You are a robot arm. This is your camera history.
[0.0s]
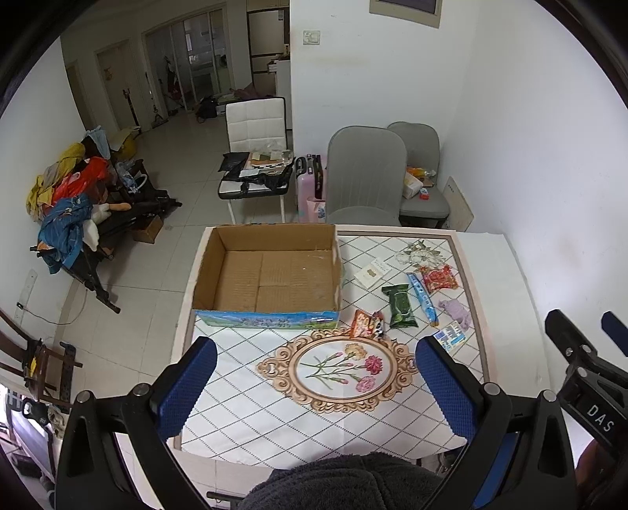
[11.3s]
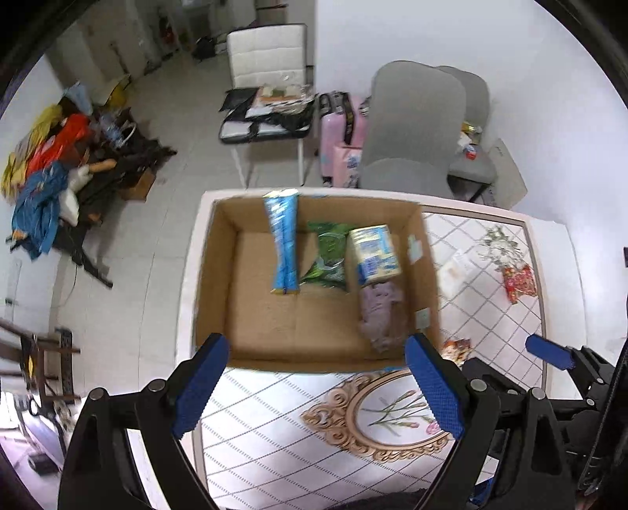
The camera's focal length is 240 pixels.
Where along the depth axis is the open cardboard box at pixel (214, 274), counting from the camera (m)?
0.347 meters.
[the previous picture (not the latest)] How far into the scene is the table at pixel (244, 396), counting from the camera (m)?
0.473 meters.
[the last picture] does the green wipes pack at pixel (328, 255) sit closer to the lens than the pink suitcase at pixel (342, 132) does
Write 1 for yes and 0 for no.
1
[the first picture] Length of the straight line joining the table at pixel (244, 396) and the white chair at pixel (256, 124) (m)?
1.481 meters.
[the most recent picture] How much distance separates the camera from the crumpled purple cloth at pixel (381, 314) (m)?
0.352 meters.
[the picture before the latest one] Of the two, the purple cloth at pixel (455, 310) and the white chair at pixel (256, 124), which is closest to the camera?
The purple cloth.
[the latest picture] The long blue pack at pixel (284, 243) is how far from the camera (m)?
0.356 meters.
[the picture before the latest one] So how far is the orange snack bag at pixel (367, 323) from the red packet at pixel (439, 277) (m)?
0.271 meters.
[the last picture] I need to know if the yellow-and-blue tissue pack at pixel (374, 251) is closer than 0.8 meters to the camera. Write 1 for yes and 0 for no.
1
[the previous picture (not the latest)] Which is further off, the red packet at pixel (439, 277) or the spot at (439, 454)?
The red packet at pixel (439, 277).
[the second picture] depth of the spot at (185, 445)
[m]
0.309 meters.
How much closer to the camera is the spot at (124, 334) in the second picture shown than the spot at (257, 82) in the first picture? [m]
1.835 meters.
